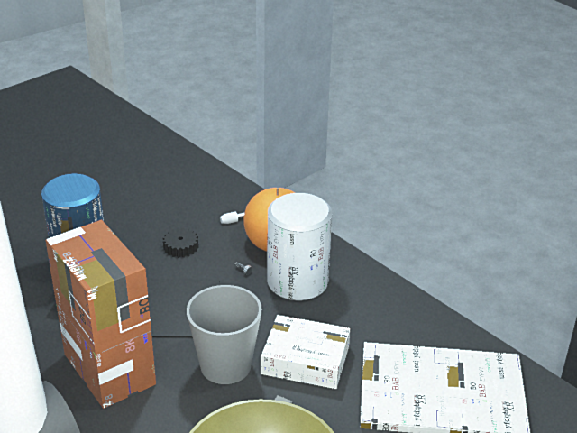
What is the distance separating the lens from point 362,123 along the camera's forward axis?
3339mm

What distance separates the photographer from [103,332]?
934mm

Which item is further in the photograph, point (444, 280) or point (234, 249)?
point (444, 280)

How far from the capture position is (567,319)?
252.8 centimetres

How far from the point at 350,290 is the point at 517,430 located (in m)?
0.275

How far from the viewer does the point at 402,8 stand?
413.5 centimetres

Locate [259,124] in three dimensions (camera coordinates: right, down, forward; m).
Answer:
(-0.086, -0.273, 2.814)

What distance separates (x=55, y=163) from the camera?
1364 mm

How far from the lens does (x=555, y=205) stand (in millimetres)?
2954

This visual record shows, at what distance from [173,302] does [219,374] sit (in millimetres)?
145

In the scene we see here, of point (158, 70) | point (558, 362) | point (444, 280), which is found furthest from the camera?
point (158, 70)

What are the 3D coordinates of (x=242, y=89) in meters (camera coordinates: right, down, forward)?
(-0.171, -0.467, 3.520)

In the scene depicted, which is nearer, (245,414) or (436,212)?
(245,414)

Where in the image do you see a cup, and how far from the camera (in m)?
(224, 317), 1.042 m

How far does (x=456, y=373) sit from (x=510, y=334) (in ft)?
4.960

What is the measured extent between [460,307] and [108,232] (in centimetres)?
173.2

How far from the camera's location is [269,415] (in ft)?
3.100

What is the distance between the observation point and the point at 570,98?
3.507 meters
